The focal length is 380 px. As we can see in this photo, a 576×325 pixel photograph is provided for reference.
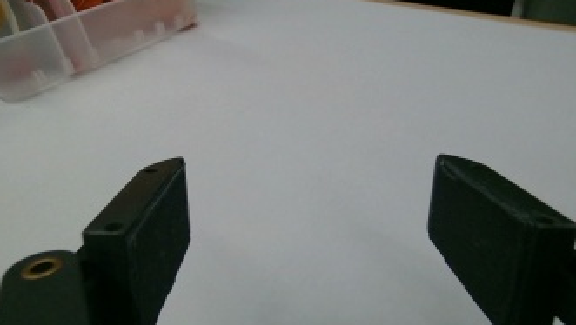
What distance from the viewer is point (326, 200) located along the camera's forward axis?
0.20 m

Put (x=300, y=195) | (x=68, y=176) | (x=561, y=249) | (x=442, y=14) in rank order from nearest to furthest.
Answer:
(x=561, y=249) < (x=300, y=195) < (x=68, y=176) < (x=442, y=14)

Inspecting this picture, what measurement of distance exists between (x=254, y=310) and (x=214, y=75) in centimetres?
21.7

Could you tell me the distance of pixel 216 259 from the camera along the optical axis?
0.558ft

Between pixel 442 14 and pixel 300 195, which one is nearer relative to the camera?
pixel 300 195

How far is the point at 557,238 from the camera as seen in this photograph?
6.8 centimetres

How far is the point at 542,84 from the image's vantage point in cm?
26.9

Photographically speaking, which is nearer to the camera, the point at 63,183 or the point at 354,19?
the point at 63,183

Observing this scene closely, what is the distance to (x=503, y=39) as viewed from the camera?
33.6 centimetres

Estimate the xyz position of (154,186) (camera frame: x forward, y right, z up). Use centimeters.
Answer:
(8.2, -2.9, -0.5)

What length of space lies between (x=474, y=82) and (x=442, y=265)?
170mm

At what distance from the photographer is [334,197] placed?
196 mm

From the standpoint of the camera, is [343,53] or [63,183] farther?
[343,53]

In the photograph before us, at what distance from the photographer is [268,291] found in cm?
15.6

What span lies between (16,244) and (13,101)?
0.586 ft

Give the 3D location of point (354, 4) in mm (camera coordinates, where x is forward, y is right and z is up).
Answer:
(438, 77, 185)

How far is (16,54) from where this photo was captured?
0.28 m

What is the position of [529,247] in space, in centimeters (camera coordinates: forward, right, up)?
(6.9, 4.3, -1.5)

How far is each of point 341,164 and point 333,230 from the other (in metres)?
0.05

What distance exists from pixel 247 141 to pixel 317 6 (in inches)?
10.65

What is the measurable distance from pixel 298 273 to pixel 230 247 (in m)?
0.03

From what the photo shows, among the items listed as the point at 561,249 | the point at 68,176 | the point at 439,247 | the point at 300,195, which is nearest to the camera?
the point at 561,249

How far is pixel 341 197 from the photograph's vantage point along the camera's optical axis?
0.20m
